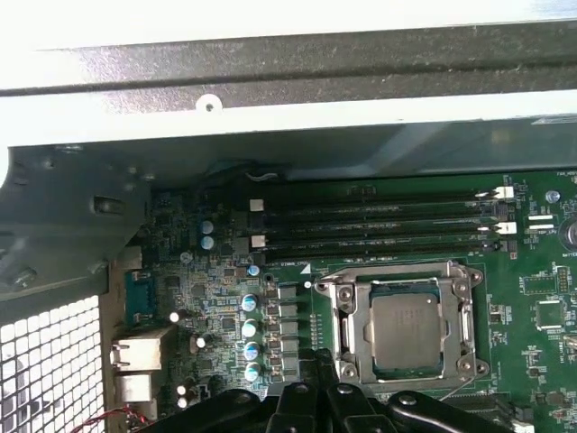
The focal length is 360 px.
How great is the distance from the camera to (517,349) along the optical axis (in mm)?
216

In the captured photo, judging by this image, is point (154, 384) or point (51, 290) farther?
point (154, 384)

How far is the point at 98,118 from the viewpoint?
7.1cm

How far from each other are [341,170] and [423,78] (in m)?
0.14

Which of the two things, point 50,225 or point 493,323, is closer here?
point 50,225

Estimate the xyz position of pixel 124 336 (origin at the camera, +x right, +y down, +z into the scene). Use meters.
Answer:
(-0.089, 0.063, 0.191)

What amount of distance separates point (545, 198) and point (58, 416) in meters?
0.28

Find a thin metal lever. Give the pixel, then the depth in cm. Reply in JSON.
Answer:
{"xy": [337, 327], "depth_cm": 21.0}

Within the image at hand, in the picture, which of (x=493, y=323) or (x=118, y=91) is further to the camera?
(x=493, y=323)

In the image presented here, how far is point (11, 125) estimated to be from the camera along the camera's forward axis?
0.07m

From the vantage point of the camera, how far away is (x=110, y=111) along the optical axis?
0.231 feet

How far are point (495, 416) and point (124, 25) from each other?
0.853ft

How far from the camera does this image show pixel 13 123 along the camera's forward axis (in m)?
0.07

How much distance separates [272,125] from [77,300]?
0.462 feet

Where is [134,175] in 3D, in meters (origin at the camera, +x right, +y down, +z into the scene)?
(-0.069, -0.021, 0.160)

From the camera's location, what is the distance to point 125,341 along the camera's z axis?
0.19 metres

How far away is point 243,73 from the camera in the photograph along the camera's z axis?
7.0cm

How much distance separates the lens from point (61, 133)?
71 mm
